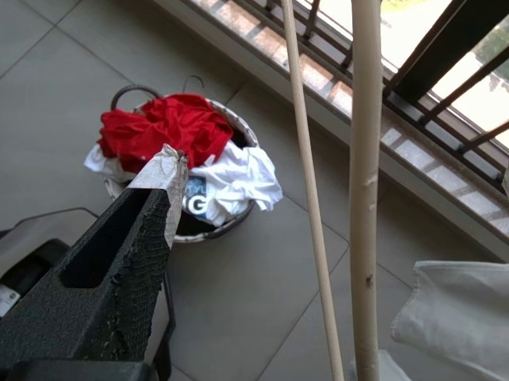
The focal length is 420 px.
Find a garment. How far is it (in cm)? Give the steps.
Position in the image: (164, 127)
Endpoints: (101, 137), (232, 127)
Size in pixels = √((232 - 101)² + (137 - 127)²) = 131 px
Real size ≈ 29.4 cm
Depth = focal length · real size / size in pixels = 420 · 29.4 / 131 = 94.3 cm
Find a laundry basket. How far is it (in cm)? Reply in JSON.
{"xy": [246, 129], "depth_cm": 103.1}
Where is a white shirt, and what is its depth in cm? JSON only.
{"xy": [235, 182], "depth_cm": 97.8}
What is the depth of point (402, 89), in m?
1.093
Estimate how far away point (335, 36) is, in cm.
111.2
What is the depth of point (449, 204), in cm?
118.6
